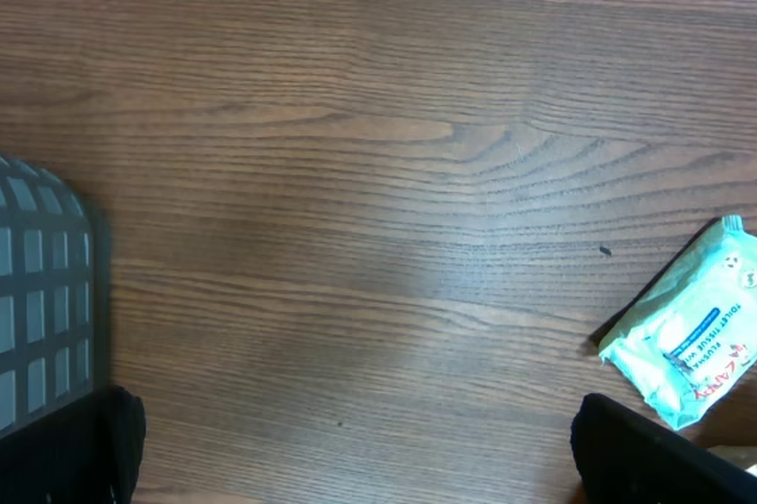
Suppose someone pokes the grey grid basket near (2, 345) so it slides right in the picture; does it go away from the centre or toward the centre of the frame? toward the centre
If an object sitting exactly at the photo's centre swapped places with the grey grid basket near (2, 345), which way would the grey grid basket near (2, 345) move, right or left? right
Suppose the image is cut down the middle and the two halves trade places. Would the packet near (698, 328) then sit in the right-hand half? no
